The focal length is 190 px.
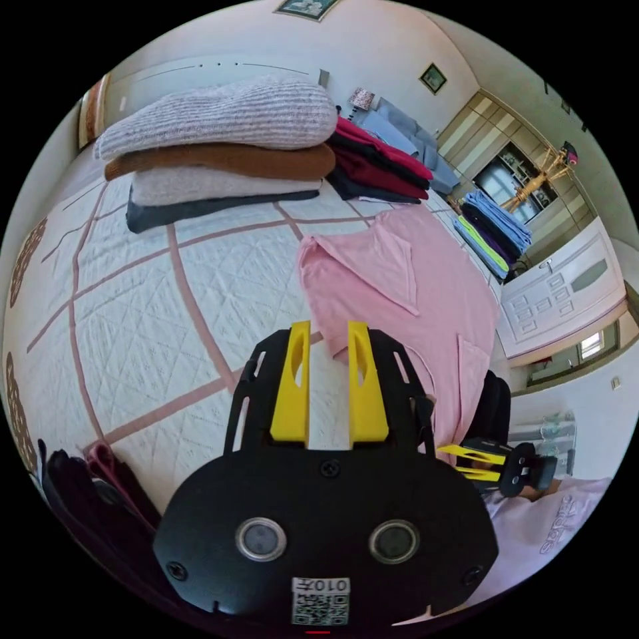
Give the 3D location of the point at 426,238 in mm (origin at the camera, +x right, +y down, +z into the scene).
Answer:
(330, -274, 493)

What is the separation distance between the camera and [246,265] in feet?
0.810

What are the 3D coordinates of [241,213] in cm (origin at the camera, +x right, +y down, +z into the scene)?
(-14.0, -19.9, 27.8)

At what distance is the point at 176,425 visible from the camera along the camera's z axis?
0.149m

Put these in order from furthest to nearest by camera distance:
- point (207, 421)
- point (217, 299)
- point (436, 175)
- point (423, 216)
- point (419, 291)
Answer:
point (436, 175)
point (423, 216)
point (419, 291)
point (217, 299)
point (207, 421)

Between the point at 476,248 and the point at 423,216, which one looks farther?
the point at 476,248

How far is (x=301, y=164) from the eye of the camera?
0.254 metres

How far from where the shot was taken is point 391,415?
6.7 centimetres

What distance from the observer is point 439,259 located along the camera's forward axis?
0.467 meters

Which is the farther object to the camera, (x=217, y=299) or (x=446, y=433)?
(x=446, y=433)

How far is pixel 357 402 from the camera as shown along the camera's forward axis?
0.073m

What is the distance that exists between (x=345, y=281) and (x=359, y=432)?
0.830 ft

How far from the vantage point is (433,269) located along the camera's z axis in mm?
424

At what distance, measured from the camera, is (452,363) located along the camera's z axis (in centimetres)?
32.1

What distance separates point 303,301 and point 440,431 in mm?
326

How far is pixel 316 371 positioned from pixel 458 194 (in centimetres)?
446.2

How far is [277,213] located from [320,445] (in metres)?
0.375

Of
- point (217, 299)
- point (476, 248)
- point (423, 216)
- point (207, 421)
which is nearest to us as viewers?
point (207, 421)

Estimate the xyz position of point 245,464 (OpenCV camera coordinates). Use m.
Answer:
(-0.024, 0.043, 0.046)

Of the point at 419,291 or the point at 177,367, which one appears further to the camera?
the point at 419,291

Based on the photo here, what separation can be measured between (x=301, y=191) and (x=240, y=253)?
0.205 m

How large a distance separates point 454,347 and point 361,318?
0.240 metres

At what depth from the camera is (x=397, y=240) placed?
39.9 centimetres
